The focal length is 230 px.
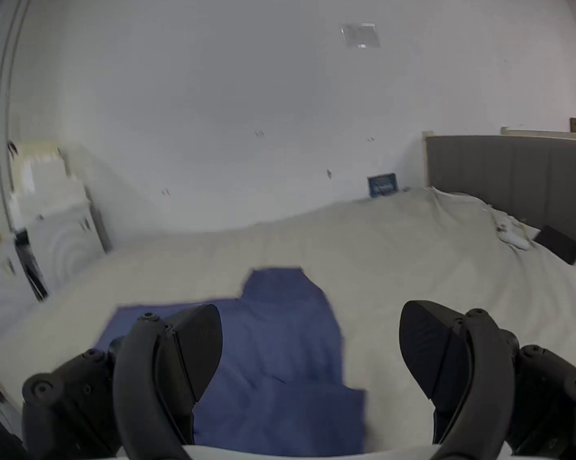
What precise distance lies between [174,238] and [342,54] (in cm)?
147.1

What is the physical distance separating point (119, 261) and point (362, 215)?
1309 mm

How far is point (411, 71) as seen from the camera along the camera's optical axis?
1026mm

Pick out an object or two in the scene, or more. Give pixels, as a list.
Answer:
- grey padded headboard (529,191)

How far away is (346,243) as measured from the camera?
809 millimetres

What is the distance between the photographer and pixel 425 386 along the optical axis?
0.240 ft

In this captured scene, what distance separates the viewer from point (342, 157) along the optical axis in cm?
121.7

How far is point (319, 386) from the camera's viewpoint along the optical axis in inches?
12.68

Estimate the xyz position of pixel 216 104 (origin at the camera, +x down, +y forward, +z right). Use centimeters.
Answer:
(-68.3, 112.3, -41.5)

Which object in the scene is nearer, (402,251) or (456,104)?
(402,251)

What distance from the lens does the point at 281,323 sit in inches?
19.73

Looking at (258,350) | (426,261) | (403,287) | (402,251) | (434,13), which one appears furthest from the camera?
(434,13)

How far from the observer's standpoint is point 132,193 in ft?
4.233

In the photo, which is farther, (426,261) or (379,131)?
(379,131)

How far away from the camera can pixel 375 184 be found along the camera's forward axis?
1.262 metres

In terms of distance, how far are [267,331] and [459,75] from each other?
1795mm

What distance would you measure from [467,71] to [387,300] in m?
1.663

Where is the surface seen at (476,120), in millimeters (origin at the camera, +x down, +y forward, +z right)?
(-728, 1105, 1305)
